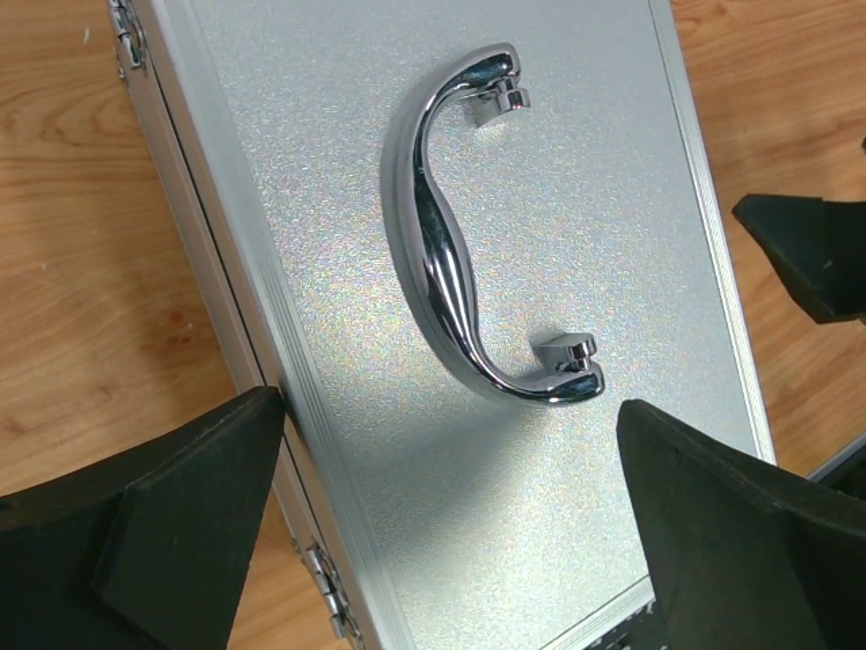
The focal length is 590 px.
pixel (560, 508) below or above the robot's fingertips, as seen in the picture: below
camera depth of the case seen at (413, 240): 14.2cm
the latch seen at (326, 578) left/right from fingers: 3.5cm to the left
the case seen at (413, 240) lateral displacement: 0.9cm to the left
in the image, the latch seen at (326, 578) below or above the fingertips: below
